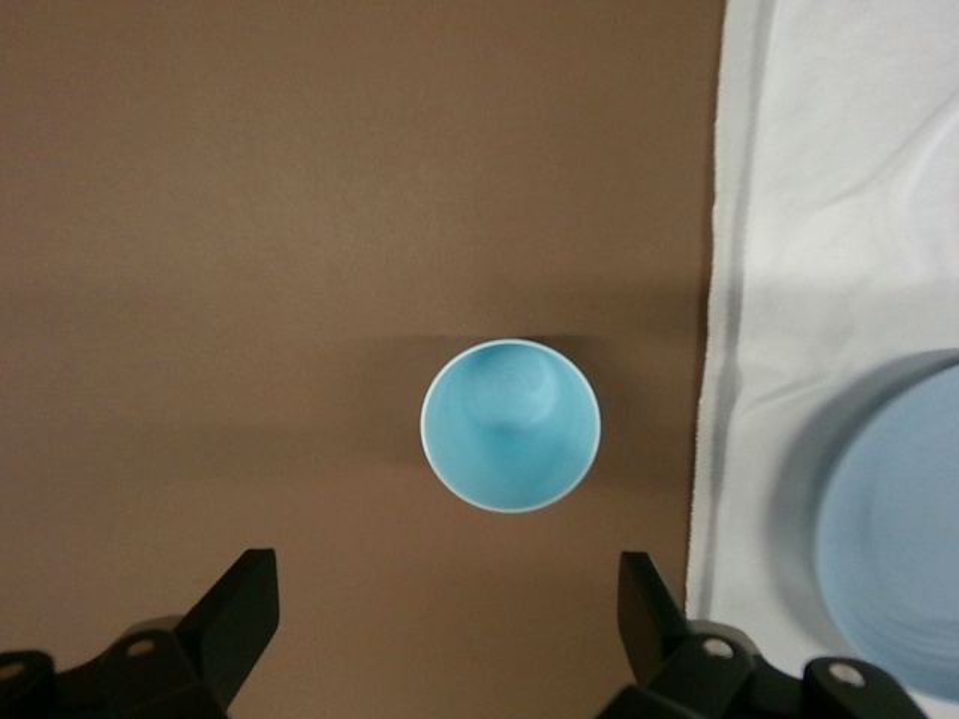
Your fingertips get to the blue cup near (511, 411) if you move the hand 0.025 meters to the right, 0.022 meters up and 0.166 meters forward.
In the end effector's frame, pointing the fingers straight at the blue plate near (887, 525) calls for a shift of 0.235 meters to the right and 0.040 meters down.
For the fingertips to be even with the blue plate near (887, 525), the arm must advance 0.155 meters.
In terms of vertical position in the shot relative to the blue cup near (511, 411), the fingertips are further down.
